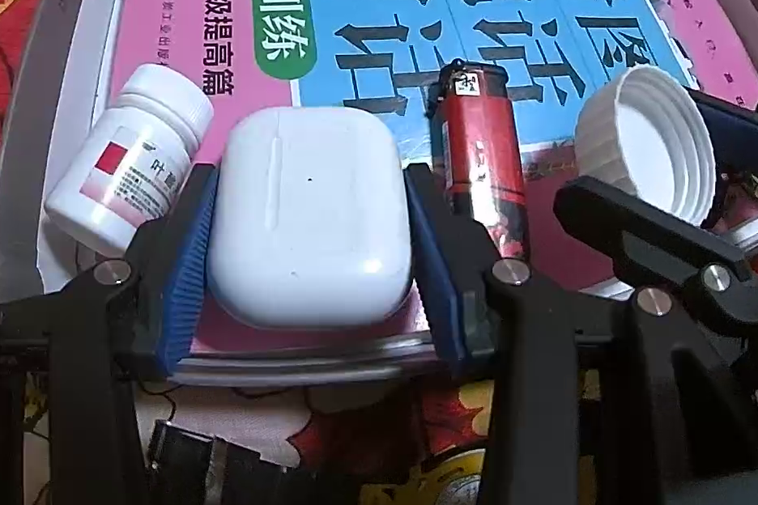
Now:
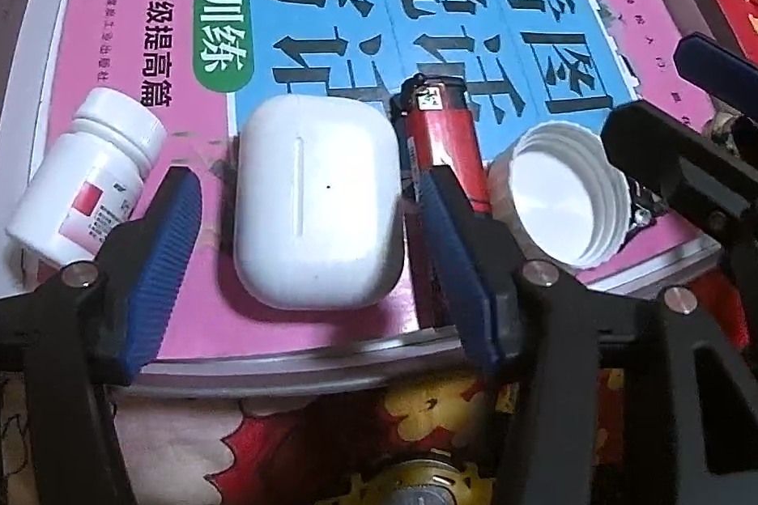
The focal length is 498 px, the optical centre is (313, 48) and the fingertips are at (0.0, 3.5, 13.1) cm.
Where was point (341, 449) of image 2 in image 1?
[410, 440]
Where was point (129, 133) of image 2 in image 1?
[176, 107]
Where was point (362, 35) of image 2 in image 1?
[422, 21]
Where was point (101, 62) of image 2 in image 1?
[160, 53]
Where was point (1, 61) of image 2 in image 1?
[56, 54]
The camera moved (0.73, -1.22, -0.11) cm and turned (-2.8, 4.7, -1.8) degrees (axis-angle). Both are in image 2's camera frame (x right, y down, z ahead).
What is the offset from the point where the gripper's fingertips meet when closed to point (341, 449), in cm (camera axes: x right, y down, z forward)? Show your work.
Match in image 1: (410, 440)
Lens distortion: too large to triangulate
Estimated depth: about 10.8 cm
Right of the camera: about 0.8 cm
Down from the camera: about 11.4 cm
From the fingertips = (right, down, depth) - fingertips = (0.8, 11.4, 10.8) - (0.0, 3.5, 13.1) = (0.8, 7.9, -2.3) cm
Between the fingers? no
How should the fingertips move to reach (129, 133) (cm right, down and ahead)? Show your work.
Match in image 1: (176, 107)
Lens distortion: small
Corrected for the turn = (176, 107) rotated by (2.8, -4.7, 1.8) degrees = (130, 79)
Parallax in y = 79 - 133 = -54 px
Pixels from centre = 79 - 48 = 31 px
Depth = (focal length * move down - pixels from centre * move ahead) / parallax = (498 * (-1.22) - 31 * (-0.11)) / (-54) = (-607.56 - (-3.41)) / (-54) = -604.15 / (-54) = 11.2 cm
Right of the camera: about -4.4 cm
Down from the camera: about 2.0 cm
From the fingertips = (right, down, depth) - fingertips = (-4.4, 2.0, 11.2) - (0.0, 3.5, 13.1) = (-4.4, -1.5, -1.9) cm
Between the fingers? no
